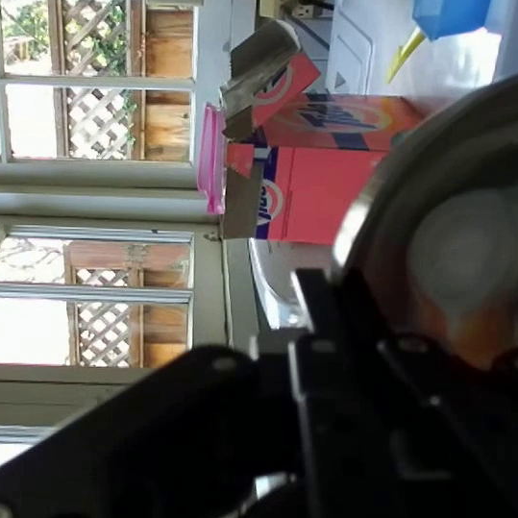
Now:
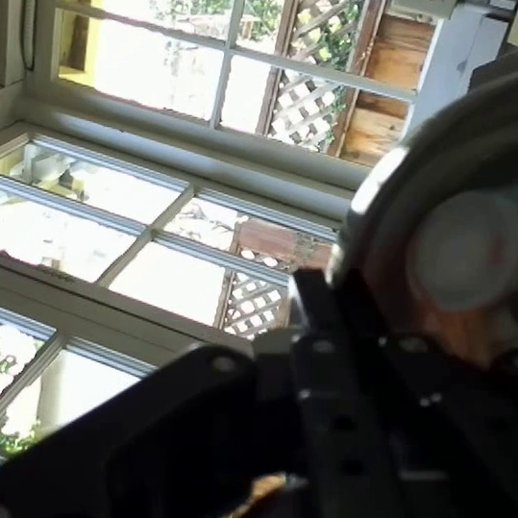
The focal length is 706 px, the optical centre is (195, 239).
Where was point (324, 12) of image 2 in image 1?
[90, 20]
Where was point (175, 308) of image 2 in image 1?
[18, 358]
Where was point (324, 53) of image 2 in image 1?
[101, 59]
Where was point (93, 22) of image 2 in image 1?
out of view
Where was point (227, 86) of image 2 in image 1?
[8, 116]
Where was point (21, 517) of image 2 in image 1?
on the gripper
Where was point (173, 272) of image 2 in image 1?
[7, 320]
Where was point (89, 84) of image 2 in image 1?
out of view
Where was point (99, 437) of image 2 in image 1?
on the gripper
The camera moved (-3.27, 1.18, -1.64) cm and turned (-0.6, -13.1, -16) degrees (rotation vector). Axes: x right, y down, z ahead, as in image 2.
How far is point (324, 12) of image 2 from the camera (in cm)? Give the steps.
In image 1: (90, 20)
Lens distortion: small
Without the rotation = (90, 20) rotated by (0.6, 13.1, 16) degrees = (316, 13)
Disparity in x = 316 - 324 = -8 px, too small to triangulate
Depth ~ 268.6 cm
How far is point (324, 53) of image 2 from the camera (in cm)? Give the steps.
In image 1: (101, 59)
Lens distortion: small
Without the rotation = (101, 59) rotated by (0.6, 13.1, 16) degrees = (316, 54)
Disparity in x = 316 - 324 = -8 px, too small to triangulate
Depth ~ 274.7 cm
